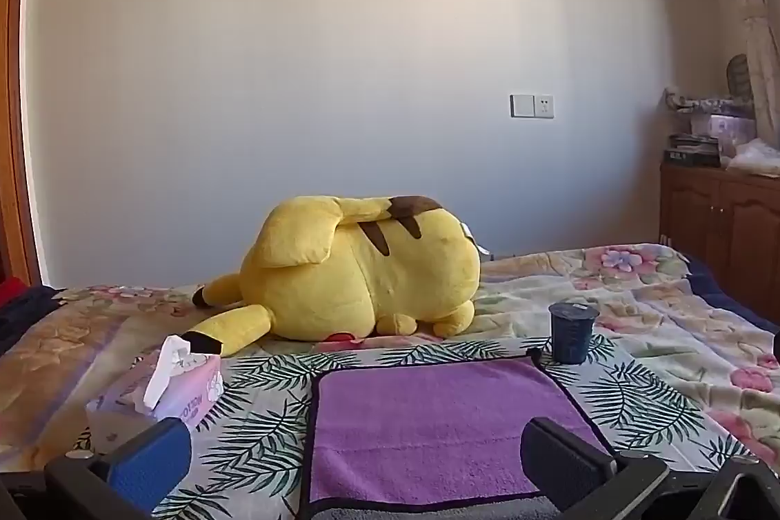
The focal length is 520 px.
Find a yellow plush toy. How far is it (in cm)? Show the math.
Pixel: (329, 265)
Edge pixels: (325, 196), (337, 332)
Size in pixels = √((337 − 325)² + (332 − 196)²) = 137 px
Actual size ≈ 21.1 cm
Distance = focal length × actual size / size in pixels = 520 × 21.1 / 137 = 80.1 cm
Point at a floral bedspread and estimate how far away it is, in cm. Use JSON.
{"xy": [11, 412], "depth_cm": 51.4}
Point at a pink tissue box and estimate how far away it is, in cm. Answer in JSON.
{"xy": [118, 415], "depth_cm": 43.0}
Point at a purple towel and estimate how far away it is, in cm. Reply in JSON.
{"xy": [414, 465], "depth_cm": 42.9}
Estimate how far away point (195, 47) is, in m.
1.57
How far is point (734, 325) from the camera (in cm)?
72.1
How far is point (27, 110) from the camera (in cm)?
157.0
